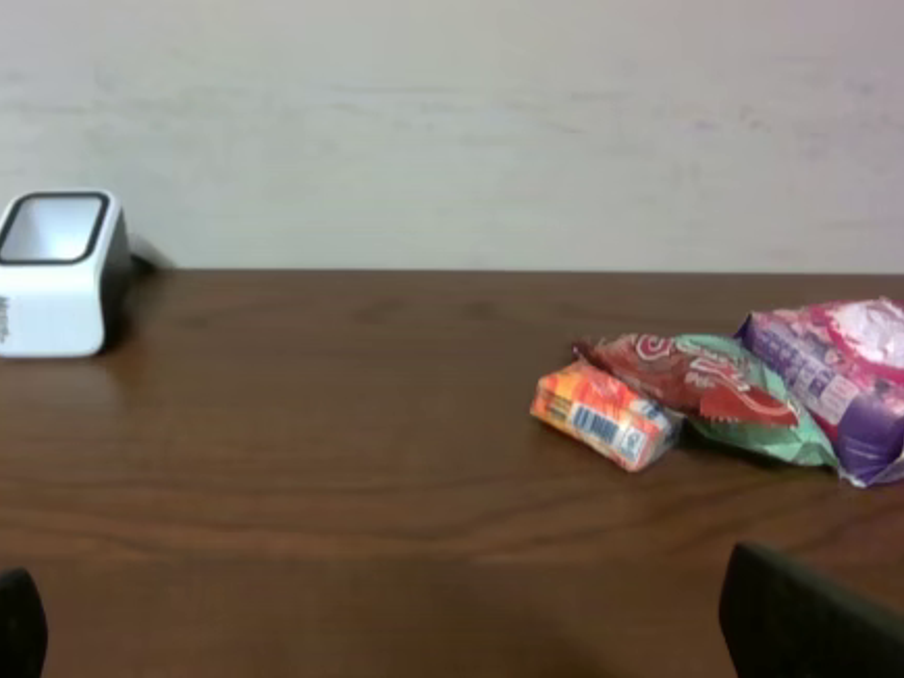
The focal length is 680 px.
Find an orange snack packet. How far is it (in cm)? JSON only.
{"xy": [587, 404], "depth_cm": 38.7}
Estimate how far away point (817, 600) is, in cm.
7.5
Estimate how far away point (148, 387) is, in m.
0.453
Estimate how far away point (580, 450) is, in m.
0.398
